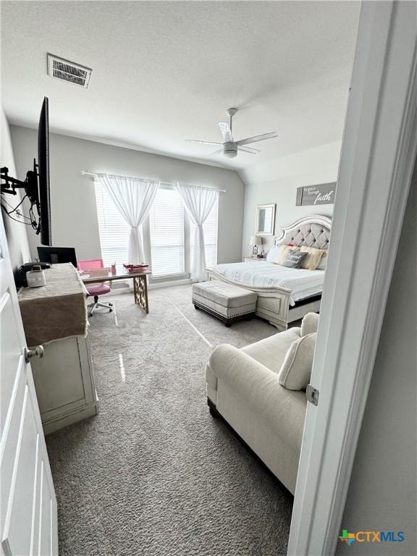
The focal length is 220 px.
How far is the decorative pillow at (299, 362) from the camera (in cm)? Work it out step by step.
Edges: (306, 334), (297, 391)
Actual size ≈ 29.4 cm
Size in the image = sqrt((306 - 297)^2 + (391 - 334)^2) = 58 px
Distance = focal length * actual size / size in the image = 220 * 29.4 / 58 = 111.5 cm
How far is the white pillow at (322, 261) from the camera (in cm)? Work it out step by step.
Edges: (326, 251), (319, 270)
Actual size ≈ 35.5 cm
Size in the image = sqrt((326 - 319)^2 + (270 - 251)^2) = 20 px
Distance = focal length * actual size / size in the image = 220 * 35.5 / 20 = 390.5 cm
